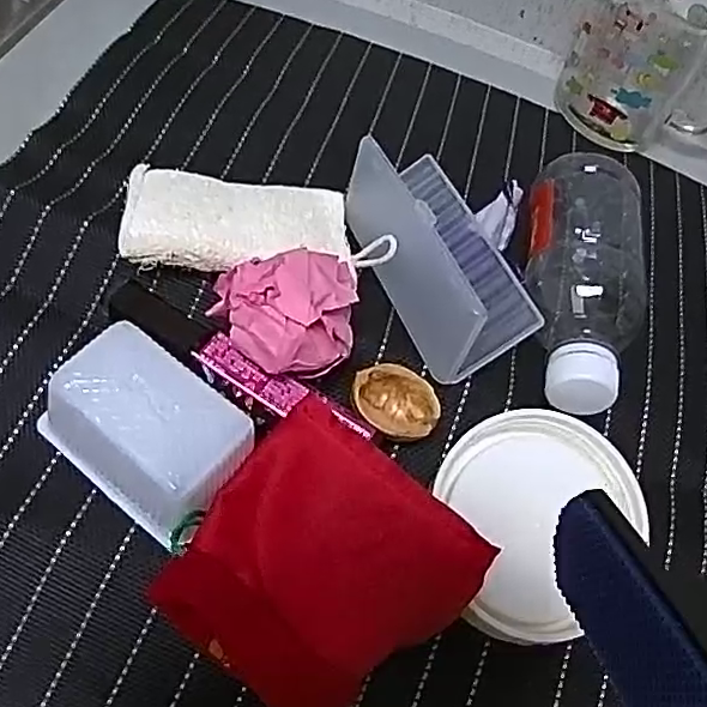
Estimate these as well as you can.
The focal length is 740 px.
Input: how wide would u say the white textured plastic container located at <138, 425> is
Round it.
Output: 7 centimeters
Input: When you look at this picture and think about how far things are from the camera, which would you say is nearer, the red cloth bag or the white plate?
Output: the red cloth bag
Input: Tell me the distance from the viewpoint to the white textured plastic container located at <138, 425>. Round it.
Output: 25 centimeters
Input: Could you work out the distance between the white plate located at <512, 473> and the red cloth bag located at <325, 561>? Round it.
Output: 9 centimeters
